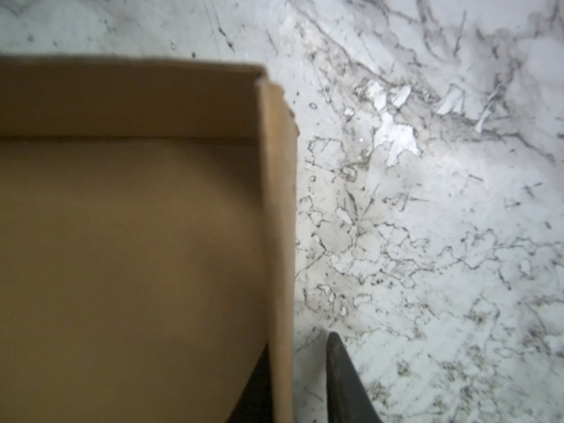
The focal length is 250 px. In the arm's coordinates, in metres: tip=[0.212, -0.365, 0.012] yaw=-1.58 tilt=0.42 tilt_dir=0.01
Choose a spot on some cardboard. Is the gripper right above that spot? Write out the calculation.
Cardboard: at (113, 172)
Spot straight below the gripper: (301, 343)
Gap right in the picture ≈ -0.066 m
Gap up in the picture ≈ 0.060 m
Picture right, in the arm's axes = (cos(yaw), sin(yaw)) = (cos(-1.58), sin(-1.58)) = (-0.009, -1.000)
Picture up, in the arm's axes = (-sin(yaw), cos(yaw)) = (1.000, -0.009)
Move = gap right · picture right + gap up · picture up = -0.066 · (-0.009, -1.000) + 0.060 · (1.000, -0.009) = (0.061, 0.065) m
Target = tip + move = (0.212, -0.365) + (0.061, 0.065) = (0.273, -0.300) m
Length of the move = √(0.061² + 0.065²) = 0.089 m
Lined up (within 0.02 m)? 0.089 ≥ 0.02, so no
